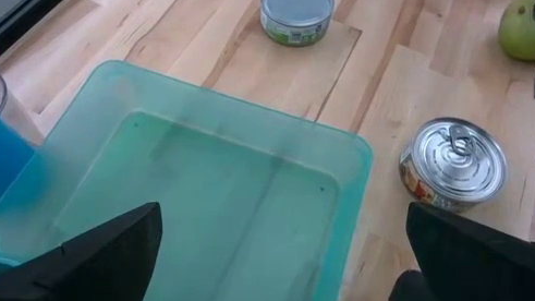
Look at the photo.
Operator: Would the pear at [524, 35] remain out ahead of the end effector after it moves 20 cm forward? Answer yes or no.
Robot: Yes.
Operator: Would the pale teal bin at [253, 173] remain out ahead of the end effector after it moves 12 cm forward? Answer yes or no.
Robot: Yes.
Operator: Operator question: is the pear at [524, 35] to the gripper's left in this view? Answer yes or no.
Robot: No.
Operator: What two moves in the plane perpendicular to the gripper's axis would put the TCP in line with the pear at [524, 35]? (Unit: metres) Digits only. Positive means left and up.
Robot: [-0.284, 0.047]
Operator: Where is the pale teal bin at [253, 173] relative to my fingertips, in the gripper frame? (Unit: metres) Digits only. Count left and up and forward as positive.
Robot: [0.013, -0.080, 0.220]
